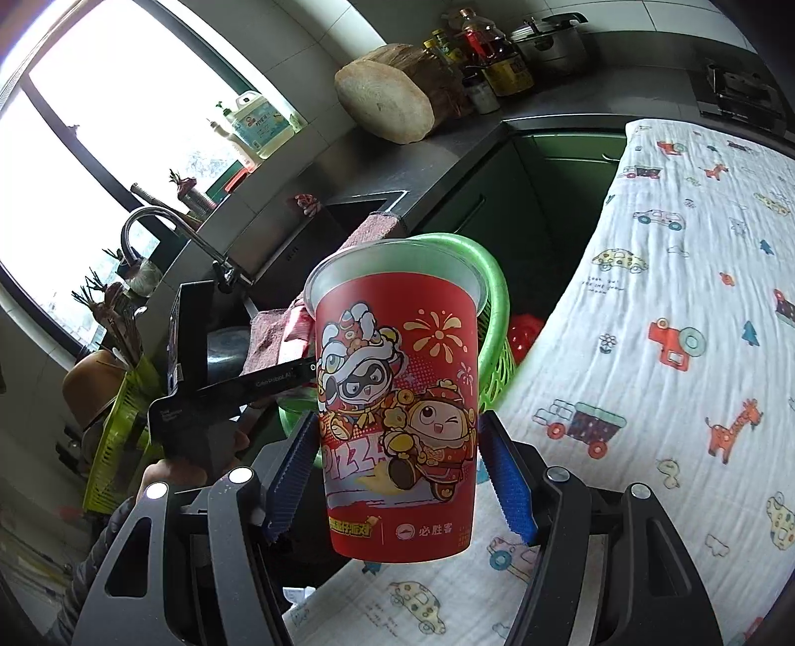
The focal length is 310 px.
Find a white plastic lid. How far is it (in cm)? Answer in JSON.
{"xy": [385, 256], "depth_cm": 10.8}
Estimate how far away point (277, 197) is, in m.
0.794
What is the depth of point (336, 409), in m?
0.102
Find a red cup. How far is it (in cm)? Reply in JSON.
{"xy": [396, 308], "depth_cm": 10.2}
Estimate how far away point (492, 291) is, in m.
0.238
